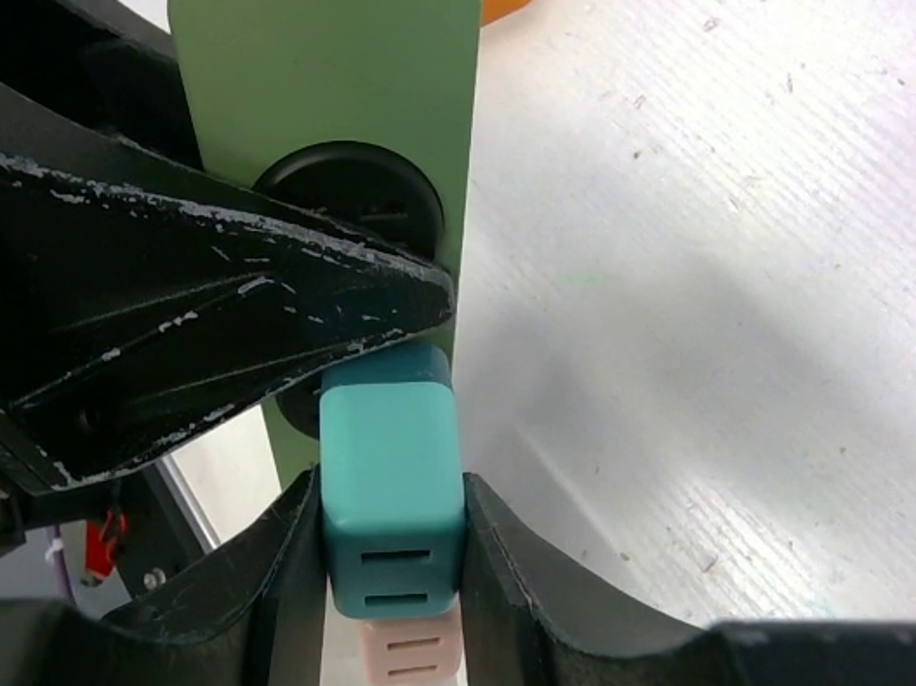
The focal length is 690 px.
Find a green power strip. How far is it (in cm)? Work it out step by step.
Pixel: (292, 65)
Endpoints: (195, 129), (470, 129)
Span in pixels = 470 - 195 = 275 px
True span: about 4.4 cm
Depth = focal length * true span / span in pixels = 690 * 4.4 / 275 = 11.0 cm
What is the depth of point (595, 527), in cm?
25.7
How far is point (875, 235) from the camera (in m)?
0.201
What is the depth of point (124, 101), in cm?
12.7
